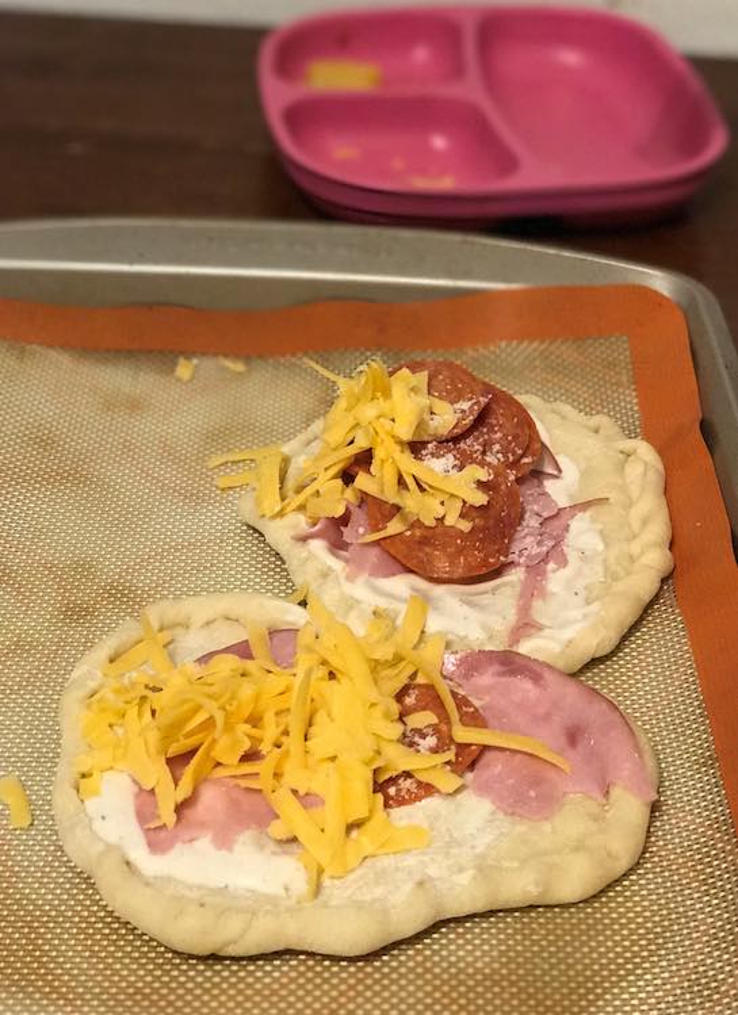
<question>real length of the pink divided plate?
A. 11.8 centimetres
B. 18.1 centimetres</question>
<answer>B</answer>
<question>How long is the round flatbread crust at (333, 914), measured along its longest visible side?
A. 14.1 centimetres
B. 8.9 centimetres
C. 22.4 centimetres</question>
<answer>A</answer>
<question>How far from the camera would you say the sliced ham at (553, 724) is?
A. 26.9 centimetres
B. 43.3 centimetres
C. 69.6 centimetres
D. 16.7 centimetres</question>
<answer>B</answer>
